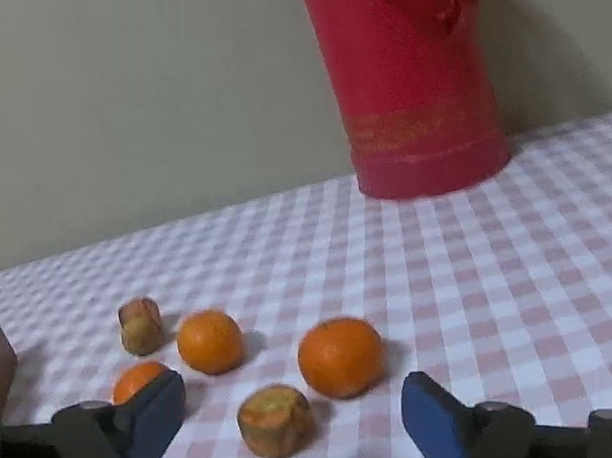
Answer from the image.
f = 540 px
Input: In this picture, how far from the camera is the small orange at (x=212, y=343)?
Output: About 29.3 centimetres.
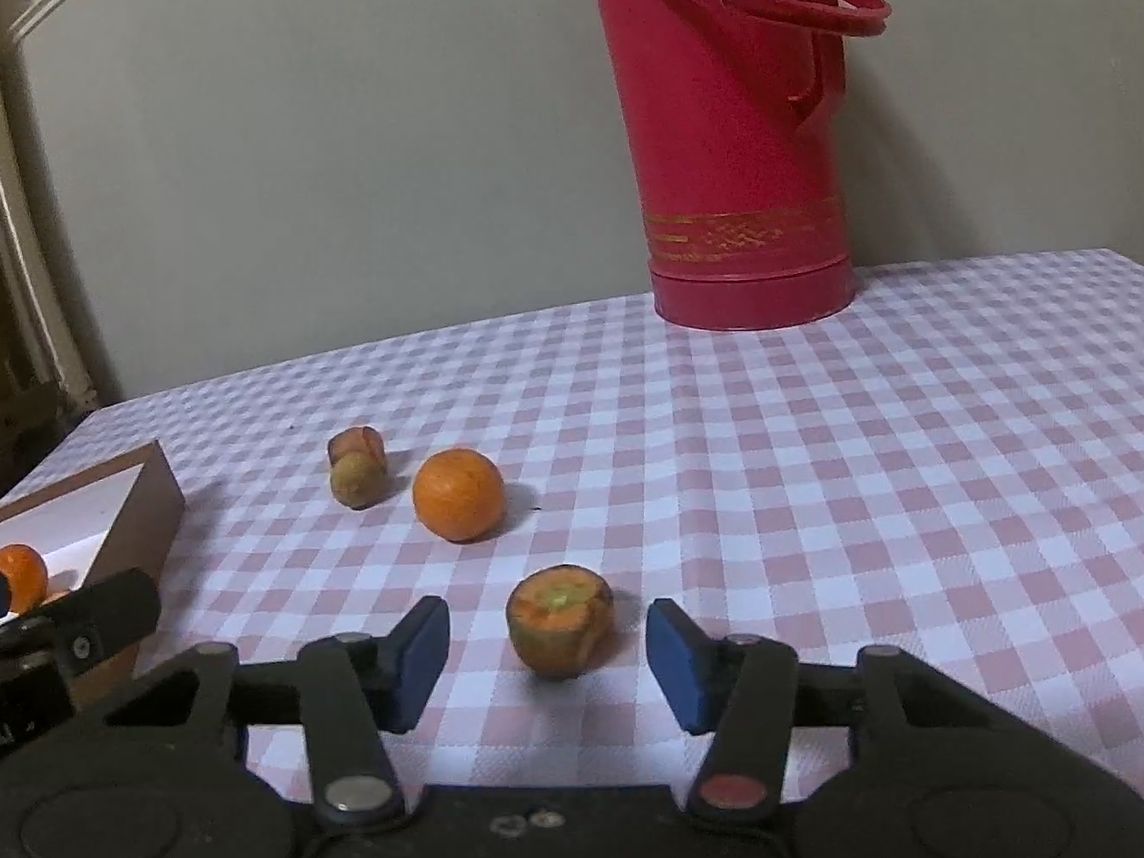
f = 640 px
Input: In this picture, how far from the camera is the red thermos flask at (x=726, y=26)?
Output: About 29.5 centimetres.
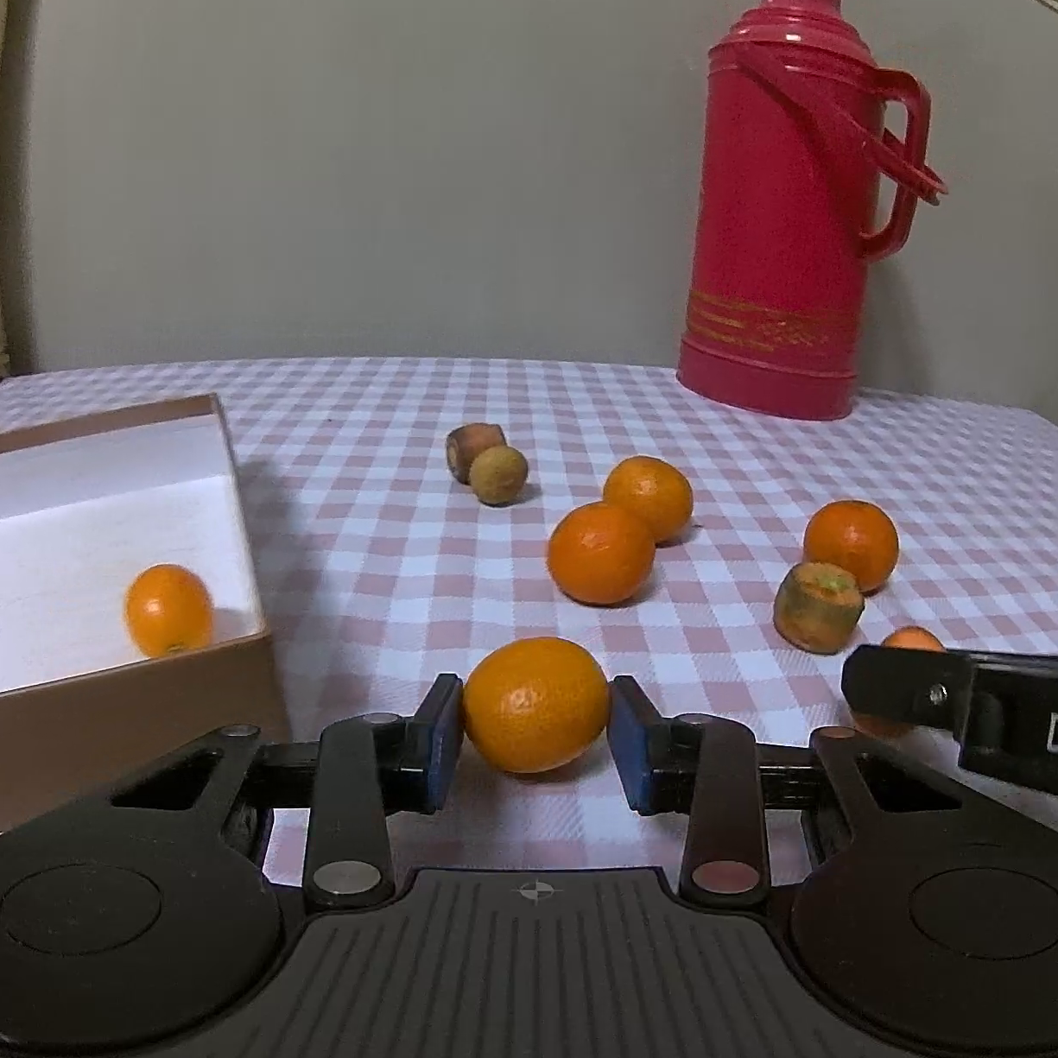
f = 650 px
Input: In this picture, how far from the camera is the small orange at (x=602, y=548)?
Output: About 21.7 centimetres.
